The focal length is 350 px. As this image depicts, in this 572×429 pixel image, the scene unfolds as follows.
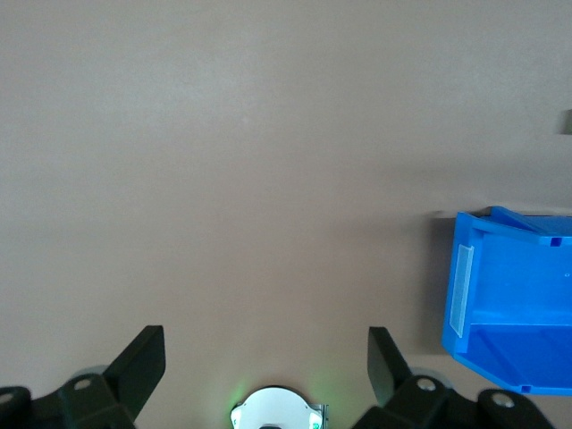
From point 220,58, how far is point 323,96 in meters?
0.174

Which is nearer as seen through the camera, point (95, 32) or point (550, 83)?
point (550, 83)

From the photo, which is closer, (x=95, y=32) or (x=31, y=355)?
(x=95, y=32)

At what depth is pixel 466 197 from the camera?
1.864 feet

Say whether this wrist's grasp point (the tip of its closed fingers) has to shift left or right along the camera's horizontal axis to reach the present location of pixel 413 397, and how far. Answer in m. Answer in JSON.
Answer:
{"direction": "right", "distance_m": 0.046}

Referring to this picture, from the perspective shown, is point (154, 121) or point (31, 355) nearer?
point (154, 121)

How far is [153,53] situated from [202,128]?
0.452ft

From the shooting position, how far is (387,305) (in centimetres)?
63.0

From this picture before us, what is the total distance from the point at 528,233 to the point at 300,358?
0.448m

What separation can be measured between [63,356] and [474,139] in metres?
0.893

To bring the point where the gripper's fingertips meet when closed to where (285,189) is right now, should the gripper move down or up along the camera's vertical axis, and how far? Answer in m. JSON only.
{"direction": "up", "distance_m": 0.110}

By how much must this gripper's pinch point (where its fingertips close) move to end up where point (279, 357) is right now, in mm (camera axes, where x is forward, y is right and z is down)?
(515, -8, 211)

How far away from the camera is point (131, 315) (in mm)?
683

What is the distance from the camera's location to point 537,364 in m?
0.545

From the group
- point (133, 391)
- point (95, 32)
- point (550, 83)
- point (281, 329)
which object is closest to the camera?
point (133, 391)

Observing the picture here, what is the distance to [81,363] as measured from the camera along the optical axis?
2.382 feet

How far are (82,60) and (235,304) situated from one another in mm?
492

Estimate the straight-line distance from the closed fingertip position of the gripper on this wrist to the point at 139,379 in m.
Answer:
0.058

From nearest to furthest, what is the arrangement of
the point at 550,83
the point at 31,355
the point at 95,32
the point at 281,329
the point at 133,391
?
1. the point at 133,391
2. the point at 550,83
3. the point at 95,32
4. the point at 281,329
5. the point at 31,355

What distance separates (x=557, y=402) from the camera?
652mm

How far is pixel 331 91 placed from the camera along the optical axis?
542 mm

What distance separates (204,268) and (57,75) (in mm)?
408

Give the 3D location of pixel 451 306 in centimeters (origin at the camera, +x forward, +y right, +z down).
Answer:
(58.7, 27.8, 15.0)

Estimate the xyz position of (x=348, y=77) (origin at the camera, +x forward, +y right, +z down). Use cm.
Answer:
(53.5, 9.2, -21.9)

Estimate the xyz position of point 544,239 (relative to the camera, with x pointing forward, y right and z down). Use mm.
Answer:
(436, 326, 26)

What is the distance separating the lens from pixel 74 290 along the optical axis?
67.9 centimetres

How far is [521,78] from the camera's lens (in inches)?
20.26
